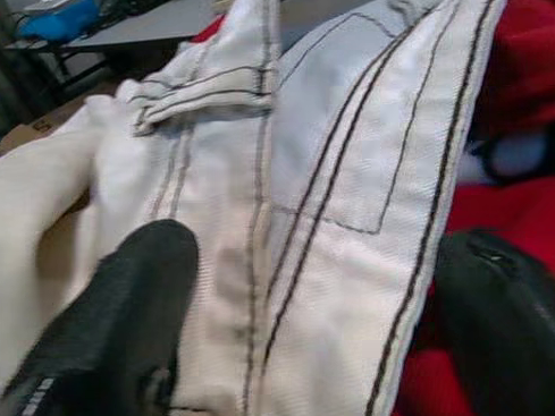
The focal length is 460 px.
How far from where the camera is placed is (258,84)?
0.129 m

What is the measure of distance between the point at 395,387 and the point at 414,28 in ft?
0.325

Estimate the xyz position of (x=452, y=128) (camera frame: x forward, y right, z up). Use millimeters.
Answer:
(105, 40, 18)

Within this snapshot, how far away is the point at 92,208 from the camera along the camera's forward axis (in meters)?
0.141

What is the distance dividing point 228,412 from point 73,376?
3.9cm

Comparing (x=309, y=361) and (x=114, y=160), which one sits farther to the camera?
(x=114, y=160)

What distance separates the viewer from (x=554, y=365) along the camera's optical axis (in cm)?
6.3

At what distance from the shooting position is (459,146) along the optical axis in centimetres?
10.3

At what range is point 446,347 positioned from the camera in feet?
0.300

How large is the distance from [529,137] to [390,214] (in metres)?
0.052

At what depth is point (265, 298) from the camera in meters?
0.104

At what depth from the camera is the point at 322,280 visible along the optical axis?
0.102 meters

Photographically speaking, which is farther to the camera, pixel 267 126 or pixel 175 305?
pixel 267 126

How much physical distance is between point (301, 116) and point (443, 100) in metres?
0.039

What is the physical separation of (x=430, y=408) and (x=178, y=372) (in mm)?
51

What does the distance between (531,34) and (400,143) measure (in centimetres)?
4.4

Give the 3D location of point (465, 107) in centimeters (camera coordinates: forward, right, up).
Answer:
(10.5, 4.3, 2.3)

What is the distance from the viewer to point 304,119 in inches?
5.09

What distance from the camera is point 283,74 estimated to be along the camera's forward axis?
14.4 cm

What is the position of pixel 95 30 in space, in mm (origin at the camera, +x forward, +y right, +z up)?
(1145, -453, 444)

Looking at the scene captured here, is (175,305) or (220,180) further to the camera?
(220,180)
